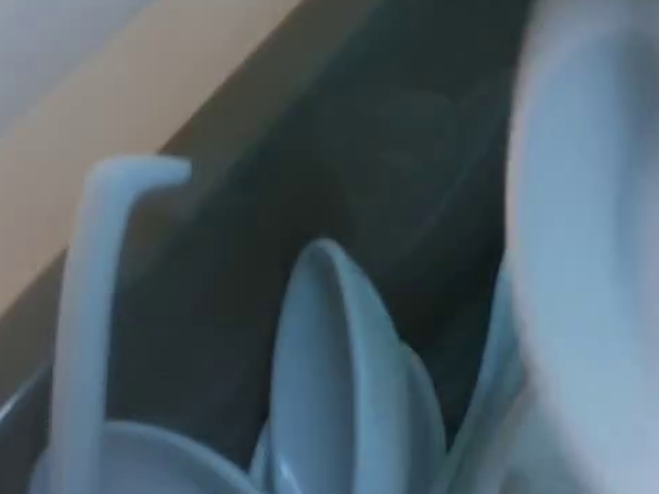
### depth of the blurred white spoon seen at (x=648, y=241)
In cm, please.
23.1 cm

### Which one is less deep in the scene, the surface at (x=362, y=116) or the surface at (x=2, y=419)?
the surface at (x=2, y=419)

### Estimate depth: the surface at (x=431, y=205). In cm, please.
26.6 cm

### Depth to the surface at (x=11, y=458), please. In cm, please.
21.0 cm

### How far into the scene is the surface at (x=601, y=321), counting from the camera, in cm?
22.3 cm

